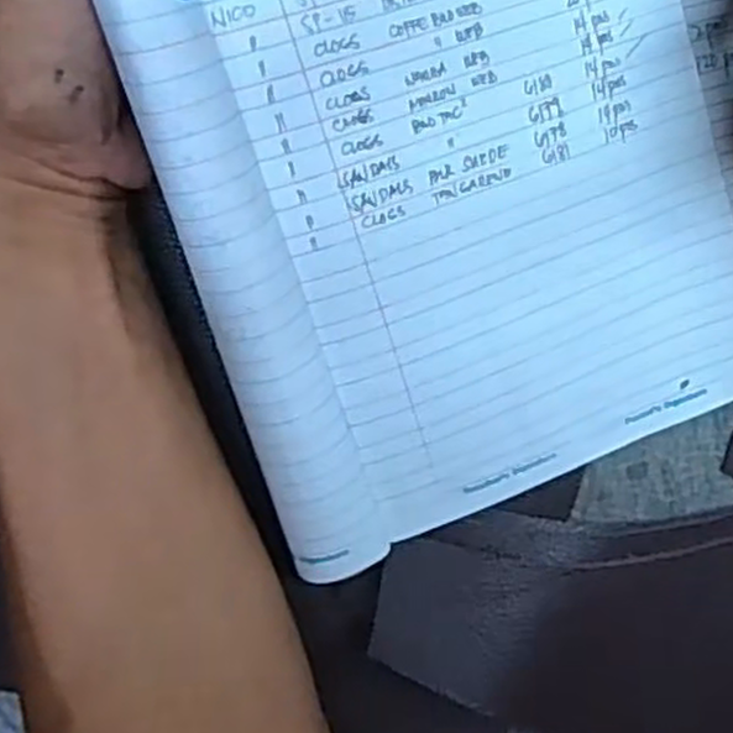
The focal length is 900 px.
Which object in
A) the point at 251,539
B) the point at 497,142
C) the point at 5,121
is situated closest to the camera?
the point at 5,121

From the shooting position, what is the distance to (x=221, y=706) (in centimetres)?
30.1

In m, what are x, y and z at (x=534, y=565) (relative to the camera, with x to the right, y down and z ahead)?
(0.063, 0.071, 0.340)

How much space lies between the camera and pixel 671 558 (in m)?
0.345

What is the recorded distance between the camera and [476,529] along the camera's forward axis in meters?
0.345

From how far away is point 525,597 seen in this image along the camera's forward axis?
0.338 meters

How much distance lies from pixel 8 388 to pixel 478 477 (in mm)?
153

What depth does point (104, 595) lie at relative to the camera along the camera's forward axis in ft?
0.946

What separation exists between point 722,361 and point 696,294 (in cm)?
2.9

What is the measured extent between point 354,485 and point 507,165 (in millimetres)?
119

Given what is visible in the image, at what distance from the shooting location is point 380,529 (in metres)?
0.327

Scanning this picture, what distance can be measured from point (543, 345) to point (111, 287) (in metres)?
0.141

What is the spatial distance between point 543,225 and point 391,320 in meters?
0.060

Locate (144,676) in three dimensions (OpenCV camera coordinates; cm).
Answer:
(-6.1, 8.6, 29.3)

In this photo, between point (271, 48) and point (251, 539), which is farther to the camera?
point (251, 539)

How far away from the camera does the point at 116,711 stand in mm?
290

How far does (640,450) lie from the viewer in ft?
1.128

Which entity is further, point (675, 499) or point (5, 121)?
point (675, 499)

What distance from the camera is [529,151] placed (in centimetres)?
28.5

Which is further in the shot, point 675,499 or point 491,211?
point 675,499

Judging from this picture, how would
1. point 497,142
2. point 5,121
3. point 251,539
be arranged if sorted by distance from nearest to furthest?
point 5,121
point 497,142
point 251,539

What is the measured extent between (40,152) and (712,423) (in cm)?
25.1

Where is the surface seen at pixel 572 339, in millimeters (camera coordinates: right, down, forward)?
(74, -10, 316)
